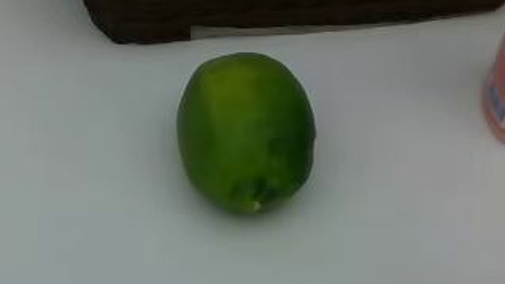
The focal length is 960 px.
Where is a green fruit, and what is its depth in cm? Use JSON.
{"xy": [246, 127], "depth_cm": 41.8}
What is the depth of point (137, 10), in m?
0.499
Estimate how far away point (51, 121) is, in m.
0.496
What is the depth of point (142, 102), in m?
0.503
